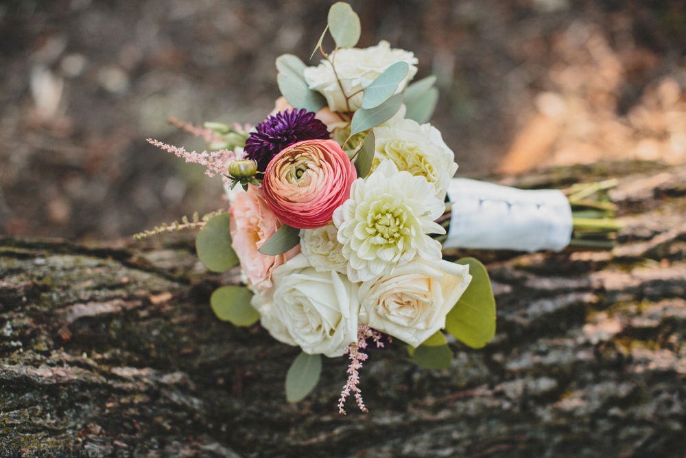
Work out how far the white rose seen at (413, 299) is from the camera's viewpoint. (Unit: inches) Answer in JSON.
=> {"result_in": 14.5}
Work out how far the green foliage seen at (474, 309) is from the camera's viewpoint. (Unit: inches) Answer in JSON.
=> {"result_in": 16.2}
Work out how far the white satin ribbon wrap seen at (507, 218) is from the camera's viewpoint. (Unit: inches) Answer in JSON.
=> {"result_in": 19.2}
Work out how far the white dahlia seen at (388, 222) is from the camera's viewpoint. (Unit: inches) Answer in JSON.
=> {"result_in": 13.5}
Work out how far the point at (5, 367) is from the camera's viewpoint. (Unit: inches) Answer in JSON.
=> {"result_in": 16.4}
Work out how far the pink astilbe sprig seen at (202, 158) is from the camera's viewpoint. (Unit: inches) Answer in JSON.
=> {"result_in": 14.0}
